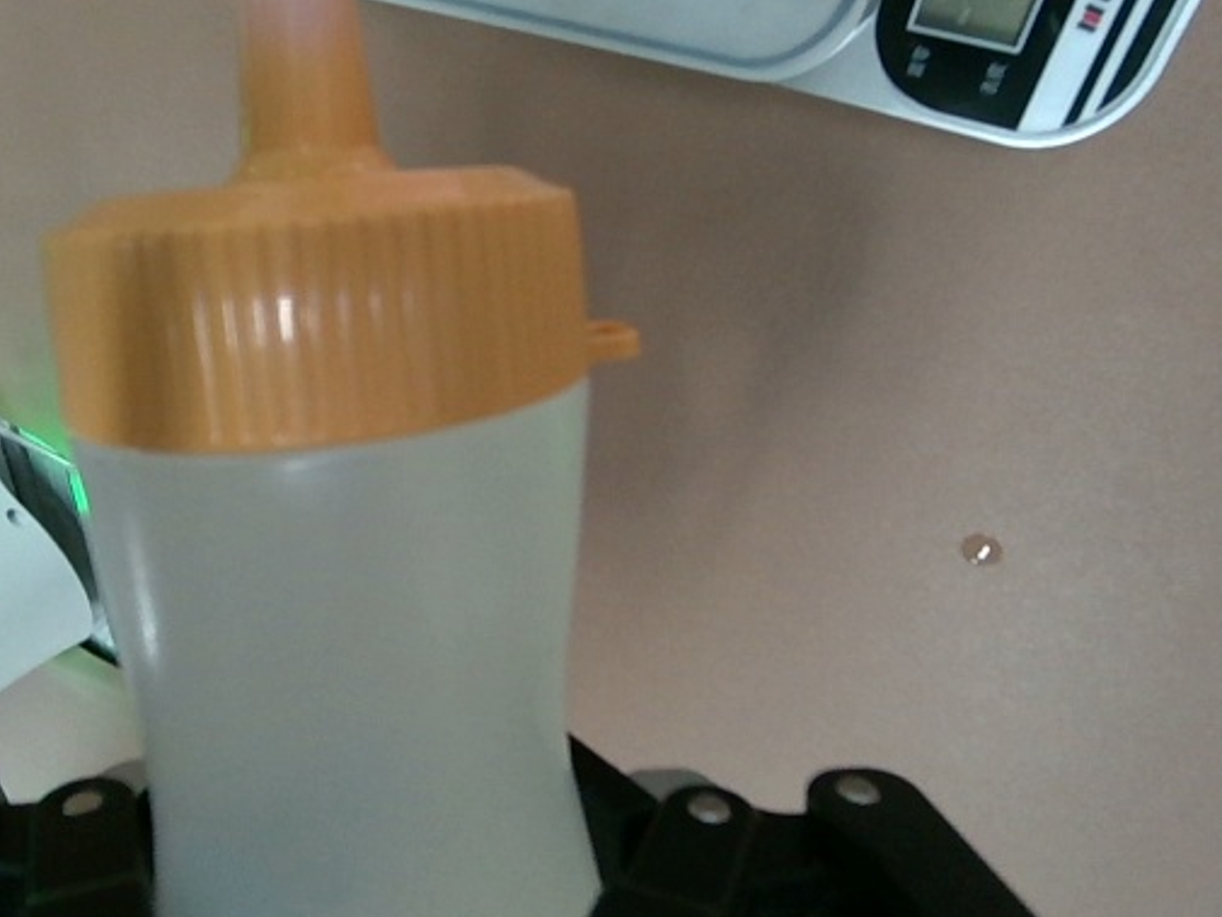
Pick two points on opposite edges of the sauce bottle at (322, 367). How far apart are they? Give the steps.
Actual span ≈ 5.4 cm
Edge pixels: (59, 367), (589, 367)
Span in the image = 589 − 59 = 530 px
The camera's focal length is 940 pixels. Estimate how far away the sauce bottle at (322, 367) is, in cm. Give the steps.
Depth = focal length × actual span ÷ span in the image = 940 × 5.4 ÷ 530 = 9.6 cm
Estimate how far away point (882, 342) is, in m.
0.248
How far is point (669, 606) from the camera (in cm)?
34.0
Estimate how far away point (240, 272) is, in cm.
8.1
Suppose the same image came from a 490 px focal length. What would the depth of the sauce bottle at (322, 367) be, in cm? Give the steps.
Depth = focal length × actual span ÷ span in the image = 490 × 5.4 ÷ 530 = 5.0 cm
